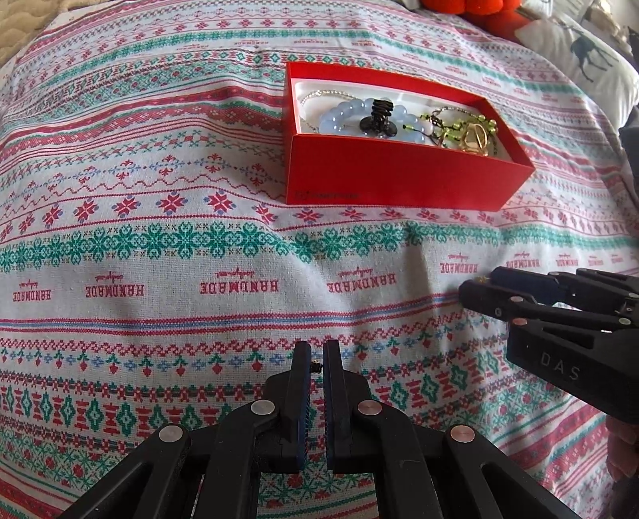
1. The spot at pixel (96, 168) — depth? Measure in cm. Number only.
15
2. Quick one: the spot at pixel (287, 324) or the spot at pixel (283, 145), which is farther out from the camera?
spot at pixel (283, 145)
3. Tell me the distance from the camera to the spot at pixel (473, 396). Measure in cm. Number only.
14
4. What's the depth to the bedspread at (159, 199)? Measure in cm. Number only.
15
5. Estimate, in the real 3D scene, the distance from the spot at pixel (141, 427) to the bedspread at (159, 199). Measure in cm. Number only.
13
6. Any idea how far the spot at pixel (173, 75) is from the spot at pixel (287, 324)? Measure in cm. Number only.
25
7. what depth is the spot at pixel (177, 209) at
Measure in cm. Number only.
15
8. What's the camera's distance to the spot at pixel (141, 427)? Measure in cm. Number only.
11
